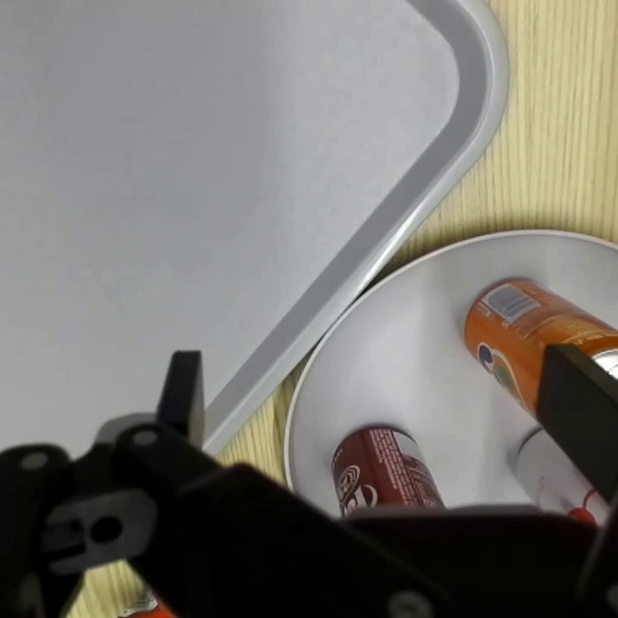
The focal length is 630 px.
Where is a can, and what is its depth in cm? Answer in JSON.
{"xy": [379, 469], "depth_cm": 34.9}
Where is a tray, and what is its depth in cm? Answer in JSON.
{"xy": [39, 190], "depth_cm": 33.1}
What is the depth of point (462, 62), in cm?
31.6
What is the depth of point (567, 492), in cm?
34.7
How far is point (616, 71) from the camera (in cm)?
32.7
